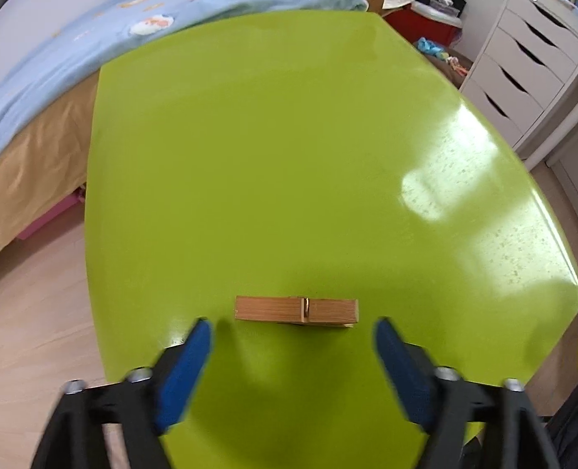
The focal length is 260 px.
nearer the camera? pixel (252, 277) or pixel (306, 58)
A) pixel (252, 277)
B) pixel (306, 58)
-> A) pixel (252, 277)
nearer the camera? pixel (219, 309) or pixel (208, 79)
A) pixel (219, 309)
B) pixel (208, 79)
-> A) pixel (219, 309)
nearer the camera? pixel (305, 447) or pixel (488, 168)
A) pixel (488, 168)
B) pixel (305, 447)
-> B) pixel (305, 447)
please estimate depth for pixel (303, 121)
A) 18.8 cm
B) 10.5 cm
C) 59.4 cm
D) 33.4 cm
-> A) 18.8 cm
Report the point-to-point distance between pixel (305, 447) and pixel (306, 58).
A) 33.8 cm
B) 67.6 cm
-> A) 33.8 cm
